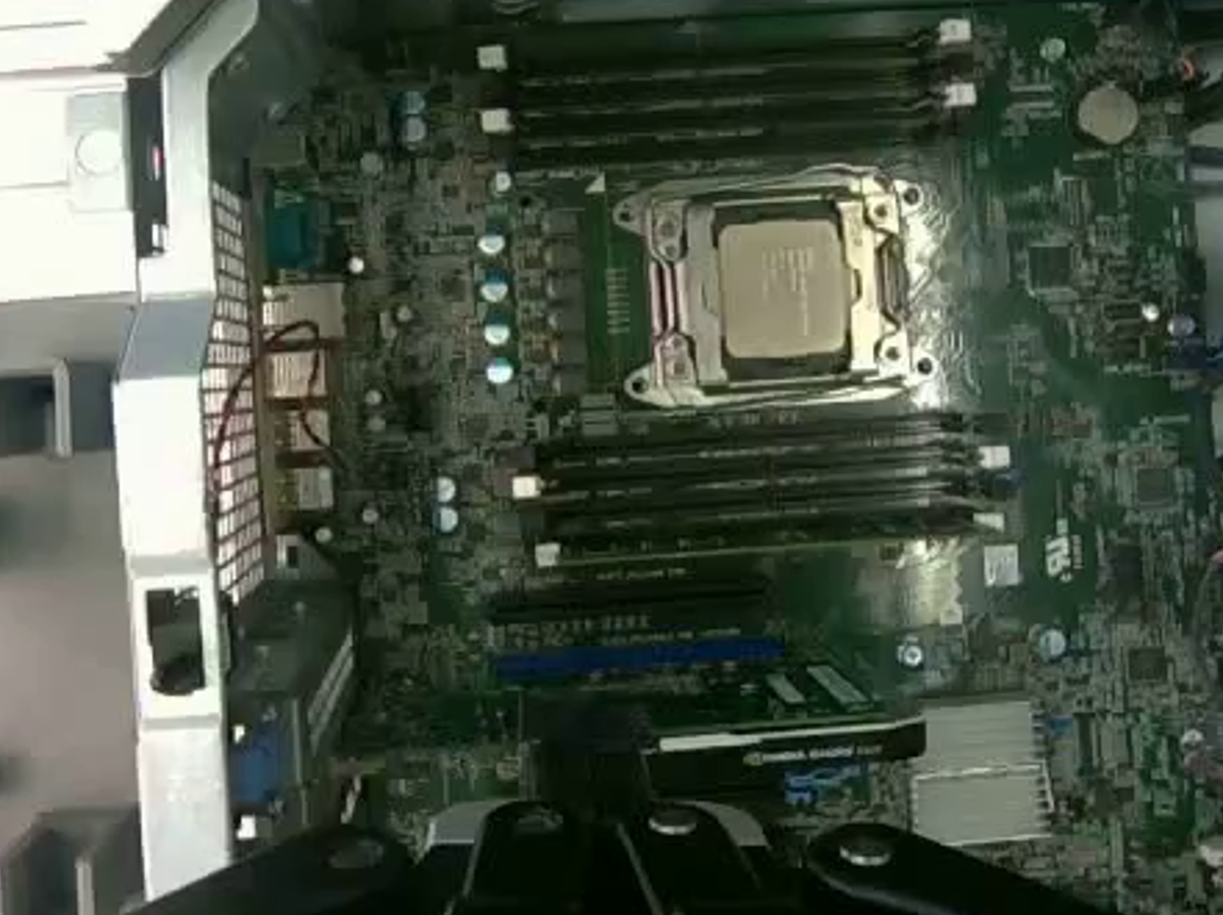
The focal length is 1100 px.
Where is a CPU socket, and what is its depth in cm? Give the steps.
Position in the image: (775, 273)
Endpoints: (649, 295), (904, 279)
Size in the image = sqrt((904 - 649)**2 + (295 - 279)**2) = 256 px
Real size ~ 8.3 cm
Distance = focal length * real size / size in the image = 1100 * 8.3 / 256 = 35.7 cm
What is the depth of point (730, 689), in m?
0.315
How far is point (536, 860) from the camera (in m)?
0.103
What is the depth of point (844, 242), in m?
0.355
